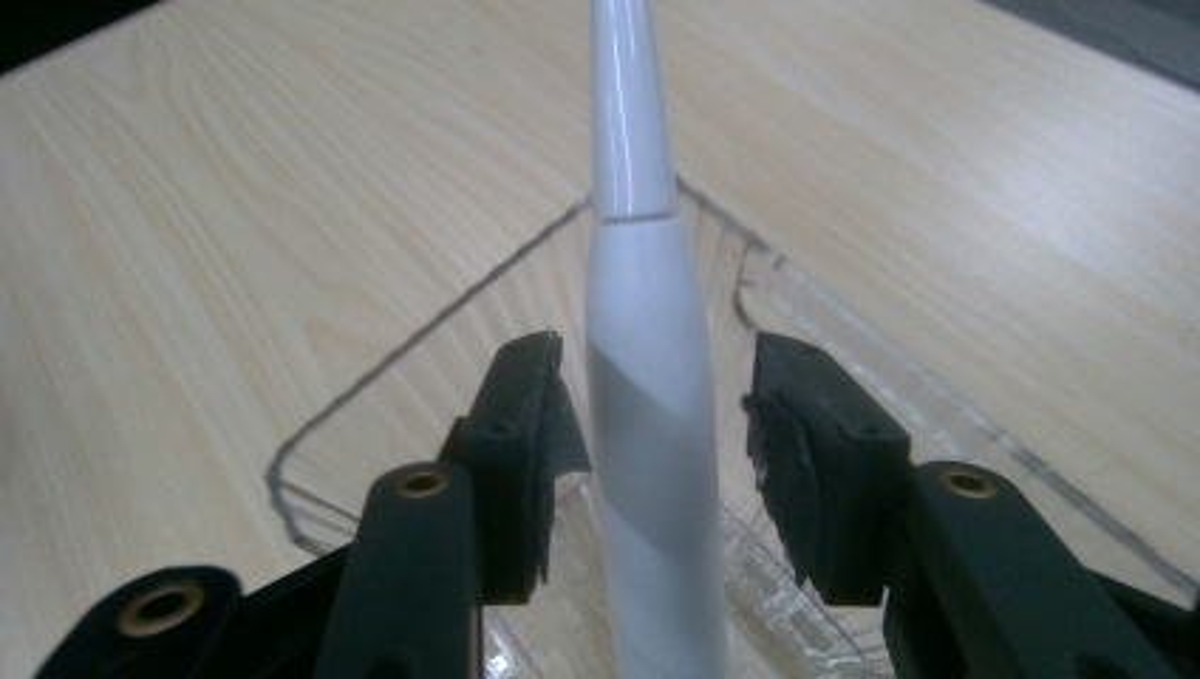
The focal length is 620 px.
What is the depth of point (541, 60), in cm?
31.6
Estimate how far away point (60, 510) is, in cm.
21.7
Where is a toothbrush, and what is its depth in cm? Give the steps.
Pixel: (646, 329)
Edge pixels: (587, 342), (705, 336)
Span in the image = √((705 − 587)² + (342 − 336)²) = 118 px
True span ≈ 1.7 cm
Depth = focal length × true span ÷ span in the image = 620 × 1.7 ÷ 118 = 8.9 cm
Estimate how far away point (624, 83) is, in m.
0.085
